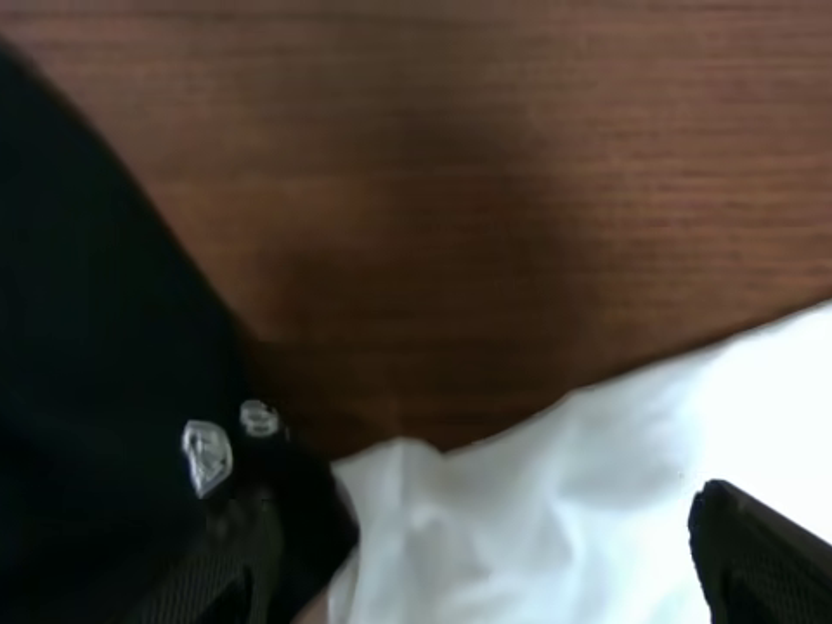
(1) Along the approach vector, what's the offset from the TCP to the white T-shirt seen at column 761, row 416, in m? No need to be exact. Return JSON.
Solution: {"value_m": 0.07}
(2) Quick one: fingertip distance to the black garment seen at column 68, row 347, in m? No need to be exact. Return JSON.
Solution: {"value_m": 0.12}
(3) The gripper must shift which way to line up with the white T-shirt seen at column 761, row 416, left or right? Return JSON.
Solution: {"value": "right"}
